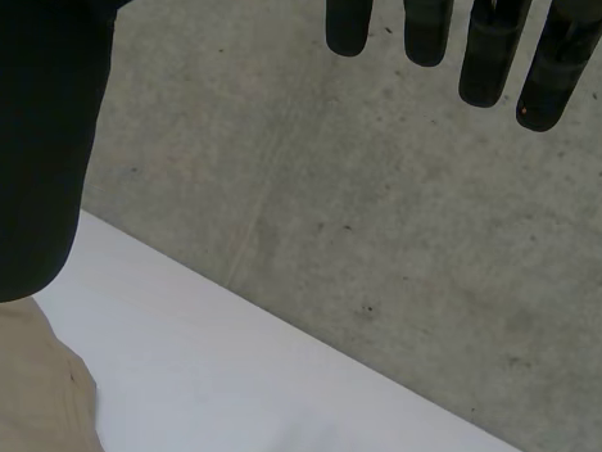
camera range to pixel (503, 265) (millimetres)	645
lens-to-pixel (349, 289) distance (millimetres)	714
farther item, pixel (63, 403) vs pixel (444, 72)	pixel (444, 72)
